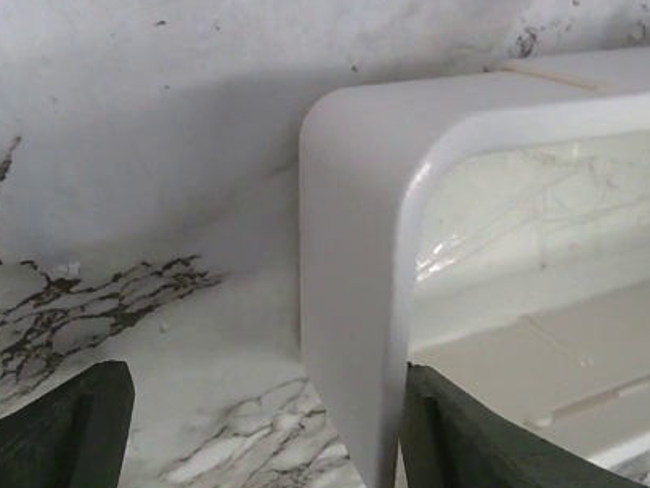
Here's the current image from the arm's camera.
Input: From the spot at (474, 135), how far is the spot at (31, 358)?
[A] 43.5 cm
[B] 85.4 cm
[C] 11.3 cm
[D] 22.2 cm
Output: C
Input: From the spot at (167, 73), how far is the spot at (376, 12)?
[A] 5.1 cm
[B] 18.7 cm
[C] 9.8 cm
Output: A
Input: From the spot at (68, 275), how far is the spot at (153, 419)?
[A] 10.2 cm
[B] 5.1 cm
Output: B
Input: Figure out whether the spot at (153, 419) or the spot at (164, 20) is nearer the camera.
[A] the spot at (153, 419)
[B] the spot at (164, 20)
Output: B
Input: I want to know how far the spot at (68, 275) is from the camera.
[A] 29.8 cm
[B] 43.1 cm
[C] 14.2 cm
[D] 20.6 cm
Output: C
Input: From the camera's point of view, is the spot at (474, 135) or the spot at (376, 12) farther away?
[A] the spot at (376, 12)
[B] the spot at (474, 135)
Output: A
